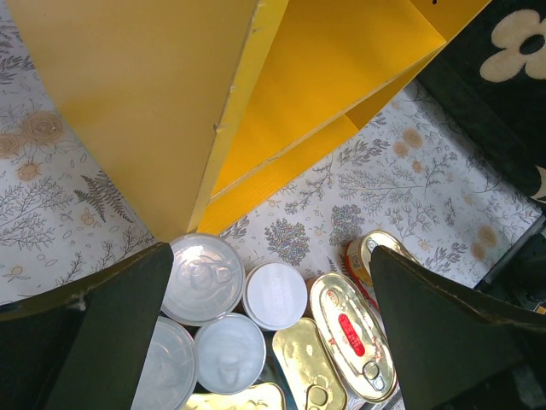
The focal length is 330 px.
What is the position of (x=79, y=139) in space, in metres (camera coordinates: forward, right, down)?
(0.382, -0.227, -0.081)

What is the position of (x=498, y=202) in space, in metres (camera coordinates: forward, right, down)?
(0.578, 0.394, -0.011)

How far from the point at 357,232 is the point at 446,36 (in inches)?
10.01

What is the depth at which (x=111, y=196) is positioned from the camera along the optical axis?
373mm

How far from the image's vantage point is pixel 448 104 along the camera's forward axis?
57.6 cm

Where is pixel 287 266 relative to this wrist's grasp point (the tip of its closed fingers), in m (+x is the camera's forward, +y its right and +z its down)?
(0.184, 0.017, 0.039)

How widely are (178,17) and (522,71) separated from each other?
51.9 centimetres

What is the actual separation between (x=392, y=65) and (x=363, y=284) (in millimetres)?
255

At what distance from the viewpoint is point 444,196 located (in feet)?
1.77

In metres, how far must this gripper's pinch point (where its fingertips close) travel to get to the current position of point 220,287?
0.11

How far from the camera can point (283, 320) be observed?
0.32m

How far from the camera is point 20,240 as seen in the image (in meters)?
0.33

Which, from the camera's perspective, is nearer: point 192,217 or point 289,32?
point 192,217

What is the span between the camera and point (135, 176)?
0.27 meters

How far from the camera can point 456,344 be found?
0.08 meters

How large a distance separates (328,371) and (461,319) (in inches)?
11.78

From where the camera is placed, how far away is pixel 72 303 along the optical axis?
3.18 inches

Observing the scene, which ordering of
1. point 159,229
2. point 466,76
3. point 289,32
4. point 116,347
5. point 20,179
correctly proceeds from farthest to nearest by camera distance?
point 466,76, point 20,179, point 159,229, point 289,32, point 116,347

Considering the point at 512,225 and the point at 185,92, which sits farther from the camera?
the point at 512,225

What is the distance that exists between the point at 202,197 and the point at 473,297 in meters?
0.14

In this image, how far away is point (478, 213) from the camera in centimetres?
55.3

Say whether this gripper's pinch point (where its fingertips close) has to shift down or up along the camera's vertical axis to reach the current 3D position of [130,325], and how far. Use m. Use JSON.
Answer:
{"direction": "down", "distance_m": 0.020}

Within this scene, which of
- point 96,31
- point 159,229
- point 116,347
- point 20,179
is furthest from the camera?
point 20,179

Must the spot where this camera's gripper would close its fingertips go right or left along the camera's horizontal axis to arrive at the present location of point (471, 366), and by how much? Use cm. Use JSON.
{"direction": "right", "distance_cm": 4.7}

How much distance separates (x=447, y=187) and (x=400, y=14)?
310 mm

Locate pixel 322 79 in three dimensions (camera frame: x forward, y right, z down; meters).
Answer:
(0.273, 0.039, -0.107)
